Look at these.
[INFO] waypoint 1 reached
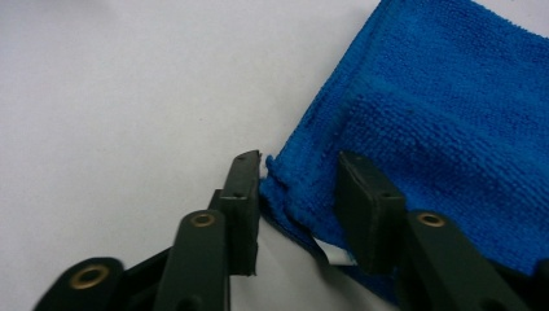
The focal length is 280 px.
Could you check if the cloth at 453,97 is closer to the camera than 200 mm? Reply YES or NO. YES
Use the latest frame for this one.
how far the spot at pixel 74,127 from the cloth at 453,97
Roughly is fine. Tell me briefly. Looks like 163 mm.
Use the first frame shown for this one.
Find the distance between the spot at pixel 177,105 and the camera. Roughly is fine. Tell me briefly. I'd say 130 mm.
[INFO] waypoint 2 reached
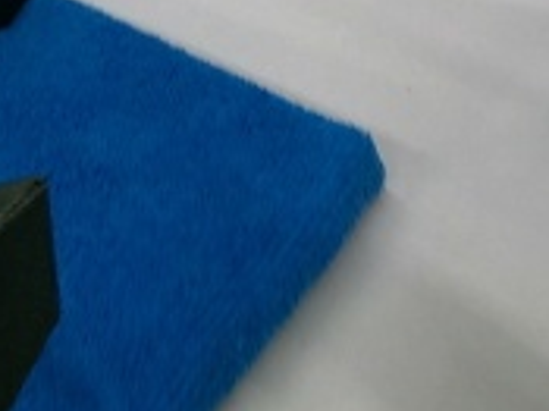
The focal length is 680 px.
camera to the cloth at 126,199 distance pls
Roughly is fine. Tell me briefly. Somewhere near 164 mm.
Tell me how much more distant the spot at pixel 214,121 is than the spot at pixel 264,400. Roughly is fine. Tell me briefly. Roughly 27 mm farther from the camera.
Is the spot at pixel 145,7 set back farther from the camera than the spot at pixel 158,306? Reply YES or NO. YES
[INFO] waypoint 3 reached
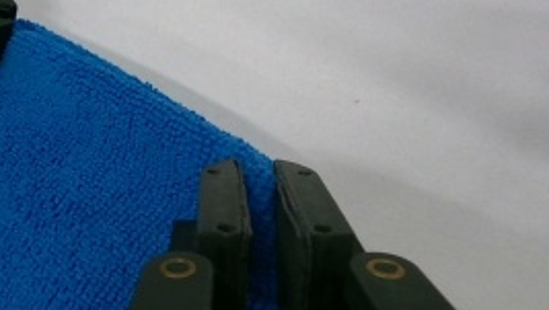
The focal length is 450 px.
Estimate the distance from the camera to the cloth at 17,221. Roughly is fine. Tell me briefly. Looks like 105 mm.
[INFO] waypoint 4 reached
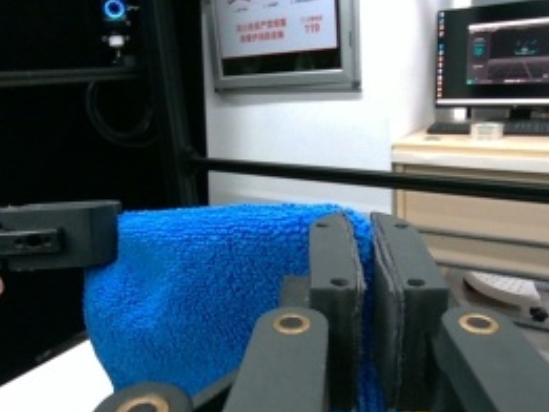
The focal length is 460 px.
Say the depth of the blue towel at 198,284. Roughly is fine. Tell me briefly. Depth: 151 mm.
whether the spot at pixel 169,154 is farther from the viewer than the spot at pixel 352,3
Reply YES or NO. YES
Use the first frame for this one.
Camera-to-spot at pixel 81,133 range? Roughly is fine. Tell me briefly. That's 121 mm.
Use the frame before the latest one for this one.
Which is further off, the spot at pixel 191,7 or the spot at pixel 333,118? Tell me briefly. The more distant is the spot at pixel 191,7.
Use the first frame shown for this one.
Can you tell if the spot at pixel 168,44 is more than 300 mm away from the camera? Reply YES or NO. NO
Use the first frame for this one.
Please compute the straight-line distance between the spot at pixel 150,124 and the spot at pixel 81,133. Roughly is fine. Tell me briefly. 29 mm or so.
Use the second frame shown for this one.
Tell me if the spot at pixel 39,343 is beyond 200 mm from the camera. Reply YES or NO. NO
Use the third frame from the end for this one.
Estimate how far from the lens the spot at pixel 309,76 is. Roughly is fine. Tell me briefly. I'd estimate 186 mm.
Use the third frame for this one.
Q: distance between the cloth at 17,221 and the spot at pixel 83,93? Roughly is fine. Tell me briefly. Around 41 mm, point to point.
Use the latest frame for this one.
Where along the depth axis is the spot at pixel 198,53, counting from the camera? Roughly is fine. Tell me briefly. Around 1585 mm.
